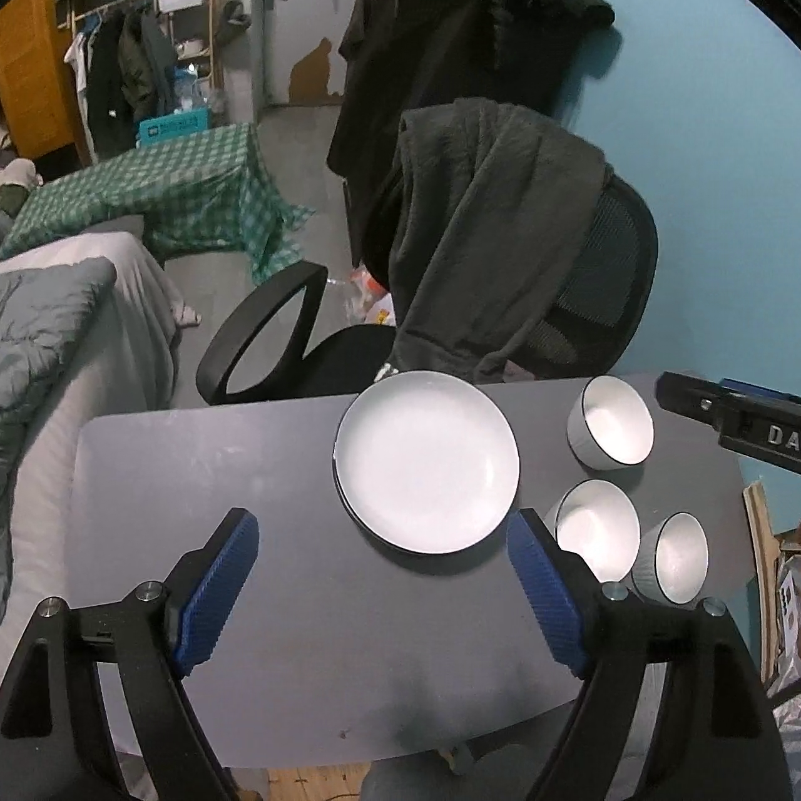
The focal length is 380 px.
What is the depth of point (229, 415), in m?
0.372
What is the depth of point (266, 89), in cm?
186.4
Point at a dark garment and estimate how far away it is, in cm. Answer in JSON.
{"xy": [117, 141], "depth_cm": 117.5}
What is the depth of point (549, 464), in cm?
39.6
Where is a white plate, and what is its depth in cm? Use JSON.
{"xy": [427, 455], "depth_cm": 36.4}
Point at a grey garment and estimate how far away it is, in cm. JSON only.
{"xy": [500, 192], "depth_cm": 43.5}
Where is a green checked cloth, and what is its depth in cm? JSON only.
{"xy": [204, 189], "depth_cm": 109.3}
